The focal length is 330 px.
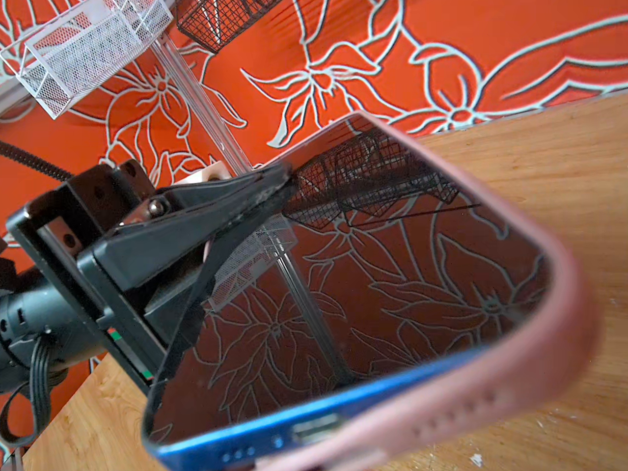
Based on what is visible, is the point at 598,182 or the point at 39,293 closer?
the point at 39,293

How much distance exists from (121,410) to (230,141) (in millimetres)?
611

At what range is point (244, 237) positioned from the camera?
0.117m

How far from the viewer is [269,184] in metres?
0.127

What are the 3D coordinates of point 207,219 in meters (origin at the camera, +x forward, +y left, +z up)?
(0.120, 0.041, 0.006)

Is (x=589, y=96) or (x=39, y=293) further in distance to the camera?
(x=589, y=96)

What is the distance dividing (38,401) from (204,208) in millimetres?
117

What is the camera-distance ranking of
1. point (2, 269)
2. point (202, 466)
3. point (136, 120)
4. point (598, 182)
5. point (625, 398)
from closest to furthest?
point (202, 466) → point (2, 269) → point (625, 398) → point (598, 182) → point (136, 120)

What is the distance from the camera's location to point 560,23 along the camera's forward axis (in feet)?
1.454

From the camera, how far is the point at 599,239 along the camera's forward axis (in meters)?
0.322

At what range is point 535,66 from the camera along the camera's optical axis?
1.575ft

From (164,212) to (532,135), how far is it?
44.6cm

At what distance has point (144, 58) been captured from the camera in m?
0.675

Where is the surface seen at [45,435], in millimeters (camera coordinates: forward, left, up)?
(467, 448, -317)

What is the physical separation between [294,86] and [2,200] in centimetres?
56.7

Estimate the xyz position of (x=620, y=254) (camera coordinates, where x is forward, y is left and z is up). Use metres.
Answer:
(0.307, -0.224, -0.014)

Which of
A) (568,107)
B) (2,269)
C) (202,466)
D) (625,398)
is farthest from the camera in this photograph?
(568,107)

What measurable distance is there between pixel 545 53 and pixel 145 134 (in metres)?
0.674

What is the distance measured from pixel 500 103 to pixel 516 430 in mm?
417

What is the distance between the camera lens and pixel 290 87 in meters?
0.652

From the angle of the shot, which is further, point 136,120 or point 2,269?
point 136,120

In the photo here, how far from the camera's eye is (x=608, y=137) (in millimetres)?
395

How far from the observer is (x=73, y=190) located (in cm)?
12.0
